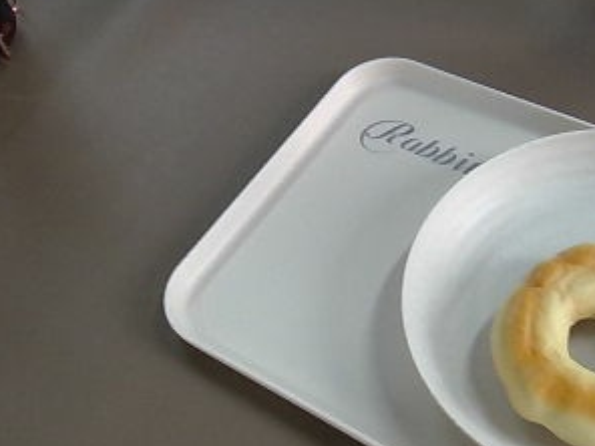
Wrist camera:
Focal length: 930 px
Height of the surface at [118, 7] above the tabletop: 0 millimeters
